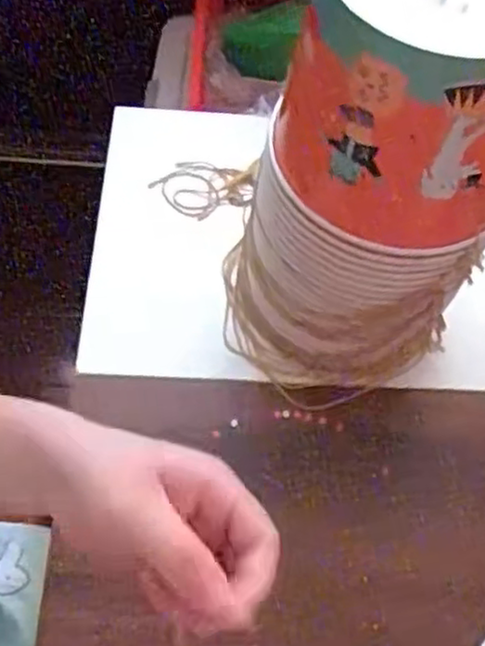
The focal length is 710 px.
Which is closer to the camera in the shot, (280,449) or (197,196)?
(280,449)

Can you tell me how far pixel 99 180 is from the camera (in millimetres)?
648

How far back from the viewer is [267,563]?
0.300 meters

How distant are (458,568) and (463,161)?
28.9 centimetres

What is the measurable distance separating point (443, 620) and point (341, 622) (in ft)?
0.225

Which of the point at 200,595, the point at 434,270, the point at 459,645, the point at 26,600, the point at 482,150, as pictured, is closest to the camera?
the point at 200,595

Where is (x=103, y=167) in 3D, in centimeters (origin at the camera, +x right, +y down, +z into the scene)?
(-12.7, -14.4, 63.9)

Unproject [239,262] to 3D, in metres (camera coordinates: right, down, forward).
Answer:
(-0.002, -0.052, 0.596)

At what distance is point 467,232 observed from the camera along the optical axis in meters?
0.412

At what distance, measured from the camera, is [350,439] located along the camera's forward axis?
1.748 feet

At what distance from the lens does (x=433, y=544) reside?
0.508 m

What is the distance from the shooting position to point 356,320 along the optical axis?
48.5 centimetres

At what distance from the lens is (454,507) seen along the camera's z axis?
51.9 centimetres

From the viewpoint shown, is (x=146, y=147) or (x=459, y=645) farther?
(x=146, y=147)

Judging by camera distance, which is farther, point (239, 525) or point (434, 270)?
point (434, 270)

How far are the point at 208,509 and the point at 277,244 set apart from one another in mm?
223

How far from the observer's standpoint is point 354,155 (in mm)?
372

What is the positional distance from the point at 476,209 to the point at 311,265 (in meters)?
0.114

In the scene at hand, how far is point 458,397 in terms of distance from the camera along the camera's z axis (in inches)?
21.65

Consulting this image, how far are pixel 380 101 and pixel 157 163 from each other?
1.080 feet

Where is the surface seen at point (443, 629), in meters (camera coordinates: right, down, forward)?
(0.132, 0.199, 0.483)

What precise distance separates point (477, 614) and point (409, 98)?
34.7 cm

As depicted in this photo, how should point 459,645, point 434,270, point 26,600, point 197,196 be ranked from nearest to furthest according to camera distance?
point 434,270, point 459,645, point 26,600, point 197,196
